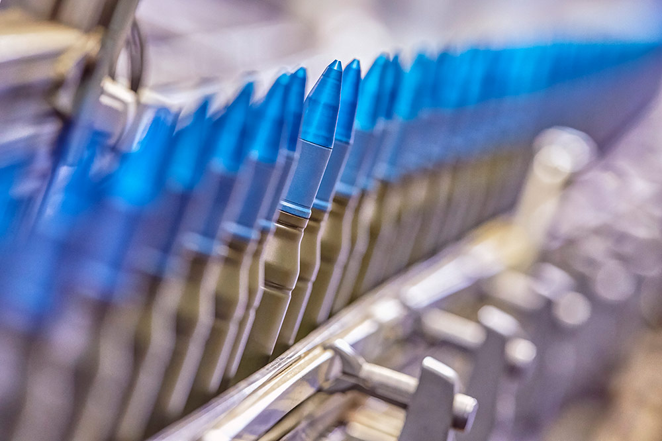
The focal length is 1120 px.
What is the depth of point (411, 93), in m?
0.541
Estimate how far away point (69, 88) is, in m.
0.409
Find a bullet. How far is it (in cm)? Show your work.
Pixel: (198, 275)
Edges: (151, 434), (249, 84)
Apparent size = sqrt((249 - 151)^2 + (434 - 84)^2) = 363 px
Actual size: about 13.7 cm
Depth = focal length * actual size / apparent size = 1120 * 13.7 / 363 = 42.3 cm
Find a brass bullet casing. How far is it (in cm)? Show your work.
Pixel: (186, 334)
Edges: (153, 434), (203, 253)
Apparent size = sqrt((203 - 153)^2 + (434 - 253)^2) = 188 px
Actual size: about 7.1 cm
Depth = focal length * actual size / apparent size = 1120 * 7.1 / 188 = 42.3 cm
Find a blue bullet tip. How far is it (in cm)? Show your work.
Pixel: (143, 160)
Edges: (126, 202), (166, 108)
Apparent size = sqrt((166 - 126)^2 + (202 - 108)^2) = 102 px
Actual size: about 3.7 cm
Depth = focal length * actual size / apparent size = 1120 * 3.7 / 102 = 40.6 cm
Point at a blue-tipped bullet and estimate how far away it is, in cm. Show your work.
Pixel: (241, 248)
Edges: (196, 404), (283, 73)
Apparent size = sqrt((283 - 196)^2 + (404 - 73)^2) = 342 px
Actual size: about 13.2 cm
Depth = focal length * actual size / apparent size = 1120 * 13.2 / 342 = 43.2 cm
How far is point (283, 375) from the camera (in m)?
0.451
